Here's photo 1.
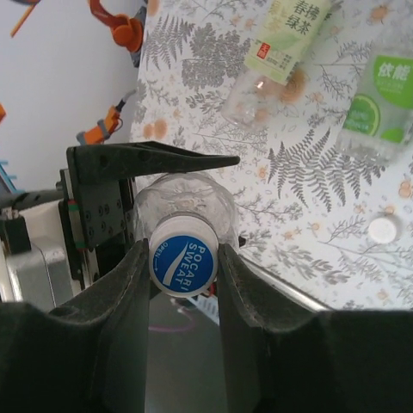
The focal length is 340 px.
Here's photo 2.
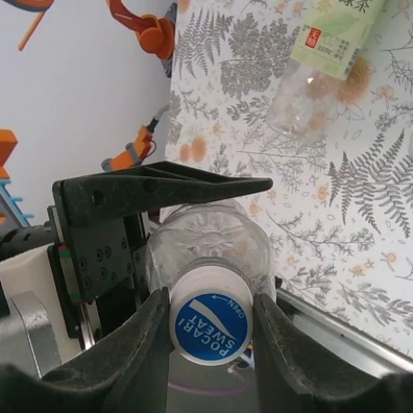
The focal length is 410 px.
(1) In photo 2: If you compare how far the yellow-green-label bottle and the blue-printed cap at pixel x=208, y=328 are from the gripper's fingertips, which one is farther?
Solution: the yellow-green-label bottle
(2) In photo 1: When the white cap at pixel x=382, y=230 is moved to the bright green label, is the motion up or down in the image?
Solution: up
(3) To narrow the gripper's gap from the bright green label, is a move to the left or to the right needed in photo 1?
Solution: right
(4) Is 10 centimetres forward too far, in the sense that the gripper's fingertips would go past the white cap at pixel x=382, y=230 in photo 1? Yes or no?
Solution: no
